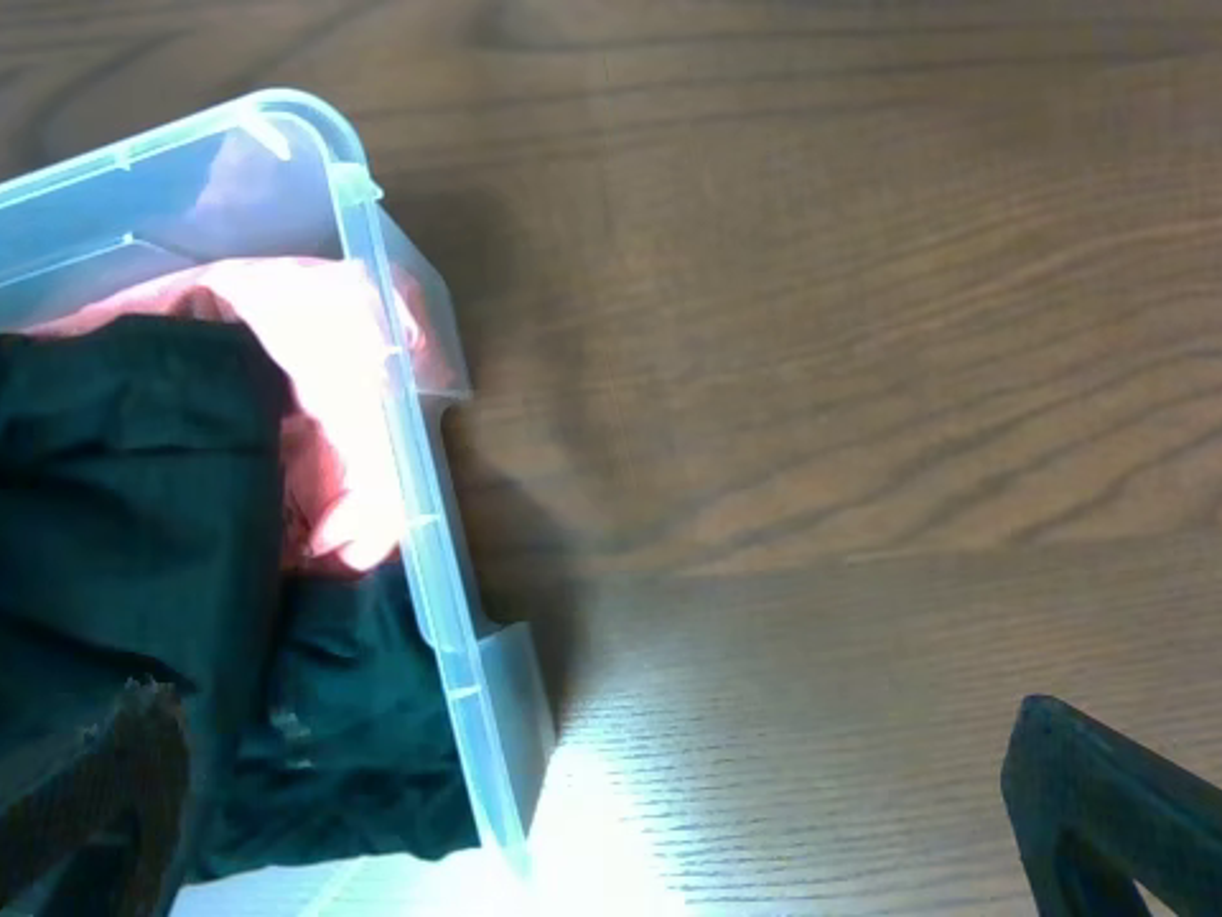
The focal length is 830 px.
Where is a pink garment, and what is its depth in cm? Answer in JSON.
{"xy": [306, 301], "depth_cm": 29.9}
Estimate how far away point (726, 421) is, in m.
0.359
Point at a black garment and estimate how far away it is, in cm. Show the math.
Location: (344, 785)
Edge pixels: (307, 577), (333, 856)
Apparent size = sqrt((333 - 307)^2 + (856 - 577)^2) = 280 px
Real size ≈ 10.6 cm
Distance = focal length * real size / apparent size = 830 * 10.6 / 280 = 31.4 cm
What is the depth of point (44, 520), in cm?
27.8
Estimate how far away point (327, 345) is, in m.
0.299
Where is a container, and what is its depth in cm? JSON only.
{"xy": [238, 182], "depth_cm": 27.9}
